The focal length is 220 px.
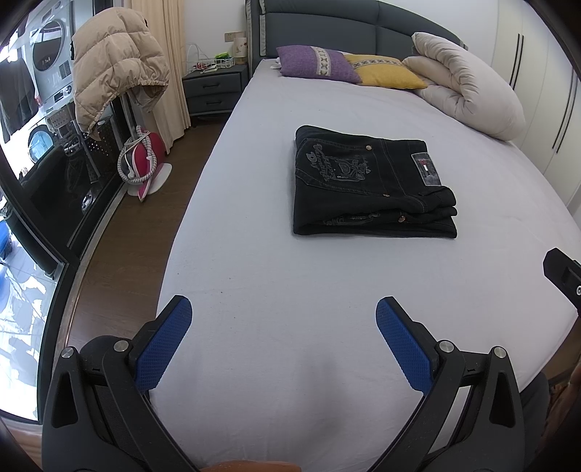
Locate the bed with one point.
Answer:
[327, 276]

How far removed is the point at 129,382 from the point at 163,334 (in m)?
0.03

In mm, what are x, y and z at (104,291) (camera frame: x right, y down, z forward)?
(-1002, 279, 937)

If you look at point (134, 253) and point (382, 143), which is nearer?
point (382, 143)

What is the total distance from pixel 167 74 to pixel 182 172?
0.78 meters

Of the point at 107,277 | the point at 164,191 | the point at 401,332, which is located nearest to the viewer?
the point at 401,332

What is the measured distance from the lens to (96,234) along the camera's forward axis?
111.0 centimetres

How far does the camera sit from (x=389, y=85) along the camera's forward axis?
109.2cm

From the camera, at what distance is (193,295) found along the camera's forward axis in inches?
7.82

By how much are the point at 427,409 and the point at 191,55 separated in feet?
9.18

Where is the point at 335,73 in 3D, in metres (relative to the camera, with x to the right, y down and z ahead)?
(0.279, -0.956, 1.020)

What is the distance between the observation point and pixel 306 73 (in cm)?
98.9

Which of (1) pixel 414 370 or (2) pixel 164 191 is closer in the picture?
(1) pixel 414 370

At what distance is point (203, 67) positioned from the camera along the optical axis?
5.478 feet

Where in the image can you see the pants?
(370,181)

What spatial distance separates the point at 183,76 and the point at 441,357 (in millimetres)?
2526

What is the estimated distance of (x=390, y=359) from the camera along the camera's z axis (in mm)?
164

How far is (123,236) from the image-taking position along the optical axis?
1.18 meters

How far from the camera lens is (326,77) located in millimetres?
1020
